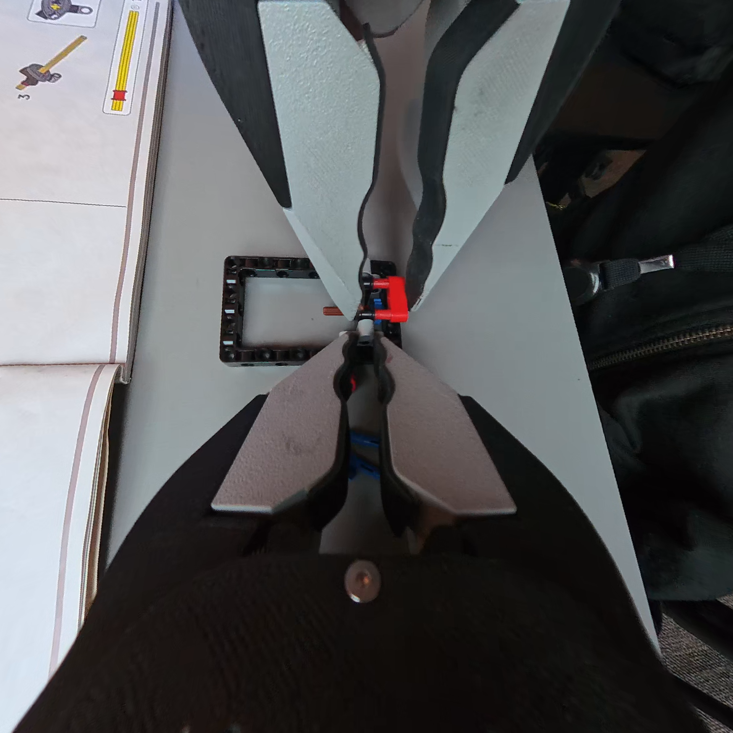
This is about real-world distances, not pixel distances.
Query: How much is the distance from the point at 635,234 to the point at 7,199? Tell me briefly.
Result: Somewhere around 358 millimetres.
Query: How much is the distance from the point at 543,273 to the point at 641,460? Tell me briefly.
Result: Somewhere around 135 millimetres.
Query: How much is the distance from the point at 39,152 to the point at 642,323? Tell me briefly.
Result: Somewhere around 355 millimetres.
